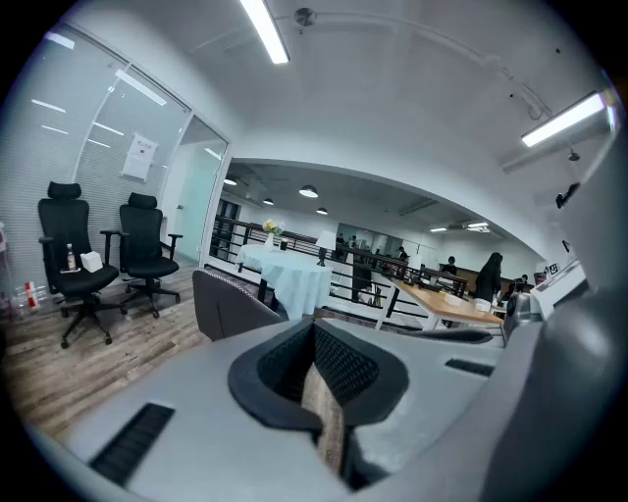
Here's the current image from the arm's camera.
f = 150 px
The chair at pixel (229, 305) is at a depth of 0.5 meters.
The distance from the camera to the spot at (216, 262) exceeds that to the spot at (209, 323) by 2.1 meters.
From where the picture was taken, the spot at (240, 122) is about 2.1 meters away.
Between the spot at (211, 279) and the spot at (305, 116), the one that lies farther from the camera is the spot at (305, 116).
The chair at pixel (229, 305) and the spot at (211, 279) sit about 0.1 meters from each other.
